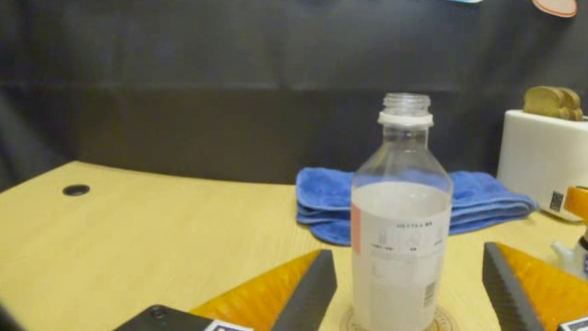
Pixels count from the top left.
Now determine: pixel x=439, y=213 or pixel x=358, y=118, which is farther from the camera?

pixel x=358, y=118

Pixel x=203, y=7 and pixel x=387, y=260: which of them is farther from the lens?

pixel x=203, y=7

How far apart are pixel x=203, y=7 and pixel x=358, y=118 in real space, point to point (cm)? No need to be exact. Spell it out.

thirty-eight centimetres

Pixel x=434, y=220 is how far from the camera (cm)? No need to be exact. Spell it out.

sixteen centimetres

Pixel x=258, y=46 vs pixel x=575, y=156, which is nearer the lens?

pixel x=575, y=156

